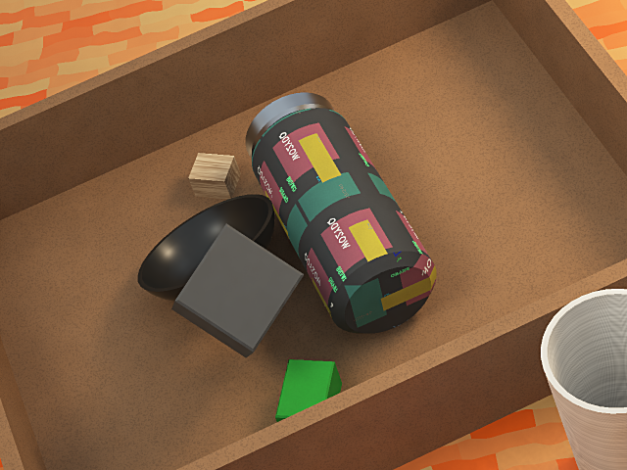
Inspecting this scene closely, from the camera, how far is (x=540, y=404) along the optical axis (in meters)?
0.858

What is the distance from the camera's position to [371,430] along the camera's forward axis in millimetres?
816

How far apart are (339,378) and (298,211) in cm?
9.8

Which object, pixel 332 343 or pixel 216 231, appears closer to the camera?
pixel 332 343

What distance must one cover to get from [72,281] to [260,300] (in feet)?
0.601

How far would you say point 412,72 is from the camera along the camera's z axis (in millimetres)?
1025

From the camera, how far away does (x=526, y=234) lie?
92.7 centimetres

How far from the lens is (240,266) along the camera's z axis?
0.838m

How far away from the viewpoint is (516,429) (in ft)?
2.795

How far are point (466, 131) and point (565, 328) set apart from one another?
0.245m

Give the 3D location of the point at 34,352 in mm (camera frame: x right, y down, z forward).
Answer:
(-168, 70, 947)

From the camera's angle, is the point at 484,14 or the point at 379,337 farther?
the point at 484,14

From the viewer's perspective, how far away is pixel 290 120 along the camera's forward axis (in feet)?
3.055

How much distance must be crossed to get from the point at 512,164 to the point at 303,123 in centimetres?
13.4

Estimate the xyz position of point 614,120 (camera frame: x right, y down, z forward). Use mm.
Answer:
(175, -66, 914)

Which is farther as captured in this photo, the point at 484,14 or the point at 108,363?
the point at 484,14

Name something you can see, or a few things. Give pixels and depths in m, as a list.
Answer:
- jar [339, 214]: 0.880 m

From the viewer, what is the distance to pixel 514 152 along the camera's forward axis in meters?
0.967
